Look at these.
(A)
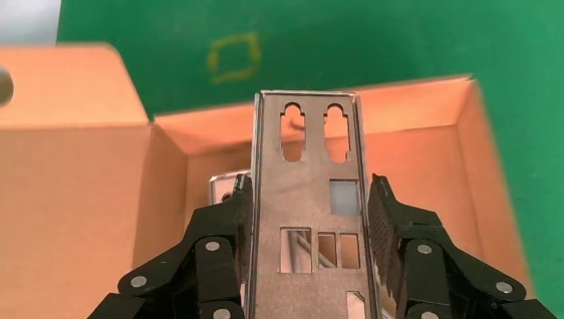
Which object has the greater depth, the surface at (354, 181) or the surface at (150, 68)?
the surface at (150, 68)
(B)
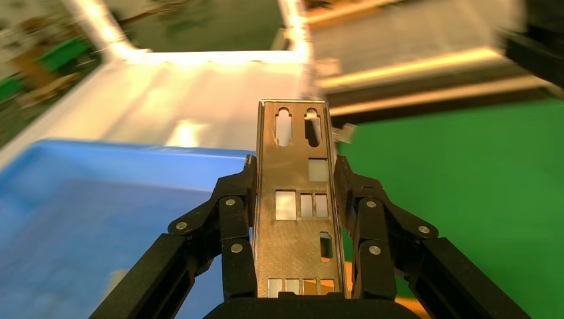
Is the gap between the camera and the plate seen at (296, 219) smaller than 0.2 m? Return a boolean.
true
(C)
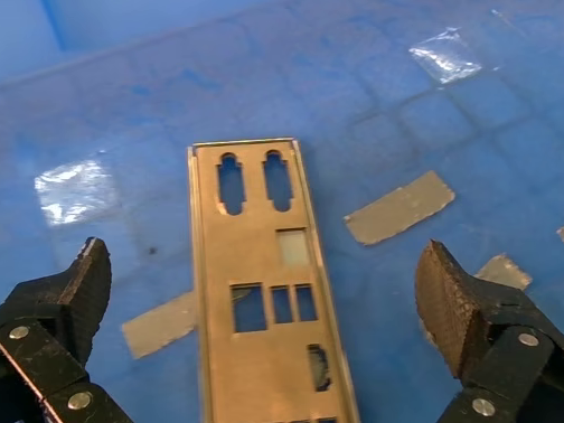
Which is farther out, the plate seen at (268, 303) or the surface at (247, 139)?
the surface at (247, 139)
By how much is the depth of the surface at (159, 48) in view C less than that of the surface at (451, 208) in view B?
0.281 m
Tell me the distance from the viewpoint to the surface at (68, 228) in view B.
roughly 0.411 m
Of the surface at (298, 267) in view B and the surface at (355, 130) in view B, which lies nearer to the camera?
the surface at (298, 267) in view B
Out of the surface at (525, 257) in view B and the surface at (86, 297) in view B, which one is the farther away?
the surface at (525, 257) in view B
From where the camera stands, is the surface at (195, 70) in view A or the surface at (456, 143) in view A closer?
the surface at (456, 143) in view A
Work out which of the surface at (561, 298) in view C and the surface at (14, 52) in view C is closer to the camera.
the surface at (561, 298) in view C
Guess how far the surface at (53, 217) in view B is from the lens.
roughly 0.428 m
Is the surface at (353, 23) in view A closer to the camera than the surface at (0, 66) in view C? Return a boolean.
false
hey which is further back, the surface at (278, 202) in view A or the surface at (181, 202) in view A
the surface at (181, 202) in view A
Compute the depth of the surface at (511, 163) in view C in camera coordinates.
roughly 0.234 m
